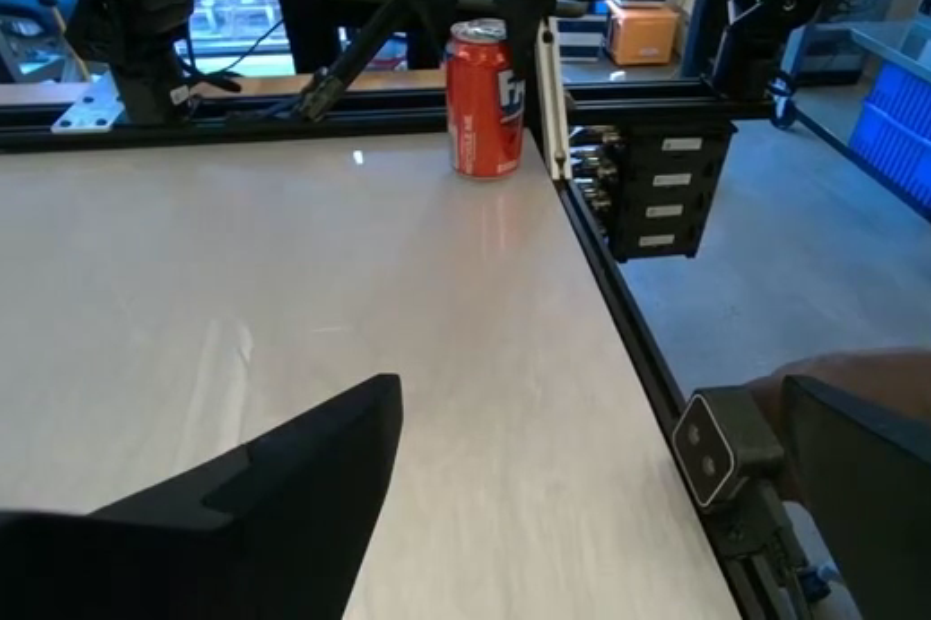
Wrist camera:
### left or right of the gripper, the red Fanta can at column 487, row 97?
left

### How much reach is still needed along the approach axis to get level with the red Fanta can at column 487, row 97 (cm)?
41.1 centimeters

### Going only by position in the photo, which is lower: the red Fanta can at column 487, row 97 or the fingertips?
the fingertips

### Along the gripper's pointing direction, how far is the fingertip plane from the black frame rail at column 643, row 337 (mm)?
261 millimeters

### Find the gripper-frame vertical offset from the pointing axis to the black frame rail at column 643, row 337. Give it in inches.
3.9 inches down

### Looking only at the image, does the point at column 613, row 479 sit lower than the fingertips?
yes

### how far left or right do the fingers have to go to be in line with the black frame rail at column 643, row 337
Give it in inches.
2.8 inches right

